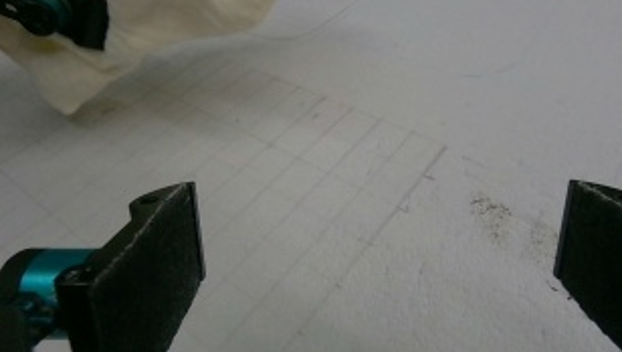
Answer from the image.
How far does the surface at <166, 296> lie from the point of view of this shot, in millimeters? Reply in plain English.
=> Close to 85 mm.
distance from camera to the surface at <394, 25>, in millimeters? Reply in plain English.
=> Somewhere near 311 mm.
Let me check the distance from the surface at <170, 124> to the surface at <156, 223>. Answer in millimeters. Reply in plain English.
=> Roughly 186 mm in a straight line.
